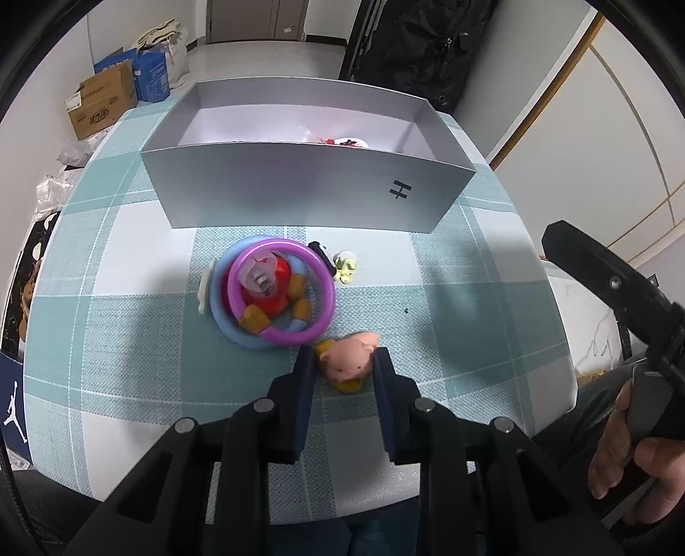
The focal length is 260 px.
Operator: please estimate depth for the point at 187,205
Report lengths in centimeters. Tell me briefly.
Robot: About 12.6 cm from the camera.
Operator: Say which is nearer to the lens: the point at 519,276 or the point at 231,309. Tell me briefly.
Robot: The point at 231,309 is nearer the lens.
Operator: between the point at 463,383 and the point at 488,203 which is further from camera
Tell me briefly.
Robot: The point at 488,203, I'd say.
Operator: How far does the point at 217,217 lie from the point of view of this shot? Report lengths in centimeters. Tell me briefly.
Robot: Roughly 14.0 cm.
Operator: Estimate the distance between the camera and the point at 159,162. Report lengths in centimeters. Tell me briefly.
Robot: It's about 9.5 cm away.
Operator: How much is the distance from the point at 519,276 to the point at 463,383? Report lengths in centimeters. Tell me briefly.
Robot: Roughly 11.3 cm in a straight line.
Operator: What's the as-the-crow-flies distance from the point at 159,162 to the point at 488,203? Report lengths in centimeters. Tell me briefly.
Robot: Approximately 26.1 cm.
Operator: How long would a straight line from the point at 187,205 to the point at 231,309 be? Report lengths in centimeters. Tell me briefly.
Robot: Around 6.8 cm, point to point.
